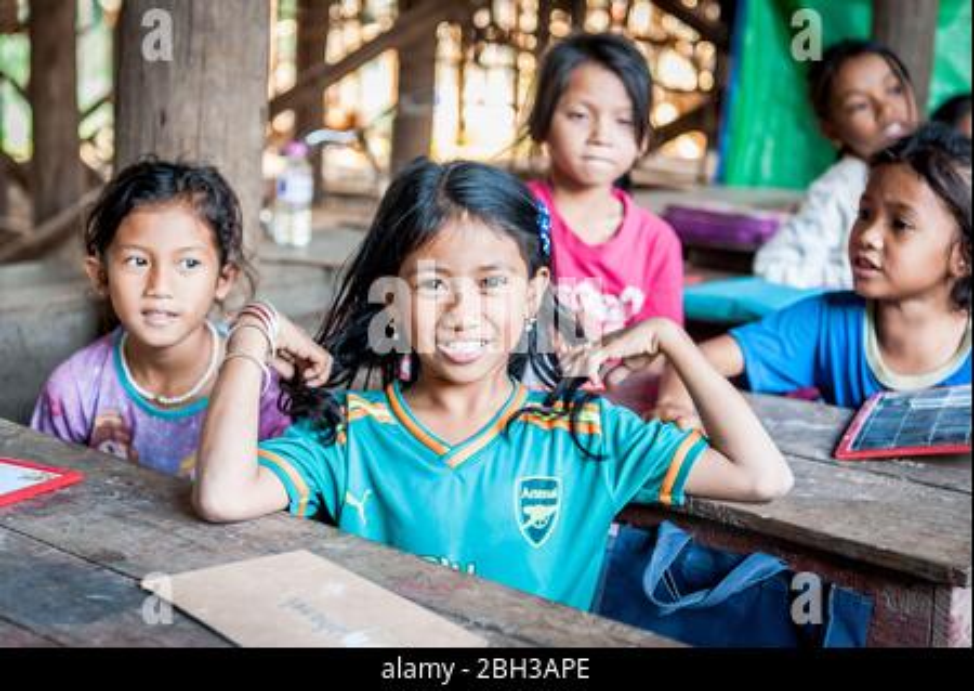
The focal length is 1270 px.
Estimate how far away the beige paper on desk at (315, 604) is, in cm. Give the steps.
Edges: (141, 580), (487, 643)
Actual span ≈ 36.2 cm
Apparent span = √((487 − 141)² + (643 − 580)²) = 352 px
Distance = focal length × actual span ÷ apparent span = 1270 × 36.2 ÷ 352 = 130.6 cm
